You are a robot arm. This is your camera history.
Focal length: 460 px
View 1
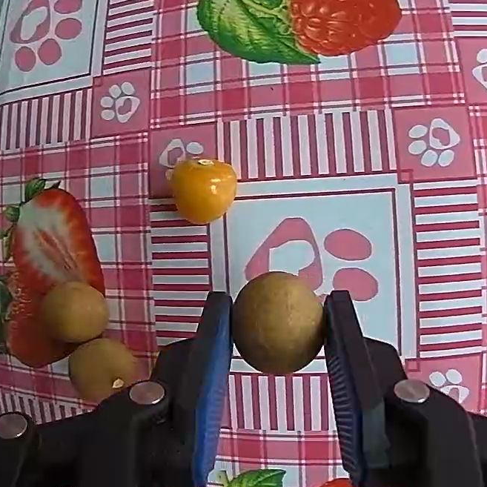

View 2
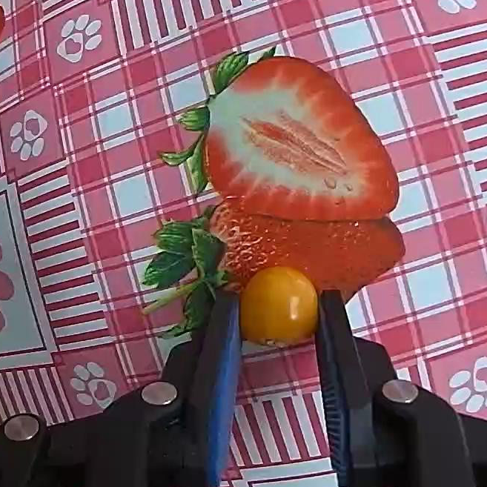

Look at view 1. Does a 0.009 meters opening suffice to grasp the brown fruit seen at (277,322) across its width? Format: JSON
{"result": false}
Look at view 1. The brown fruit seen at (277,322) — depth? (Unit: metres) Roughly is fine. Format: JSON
{"result_m": 0.10}
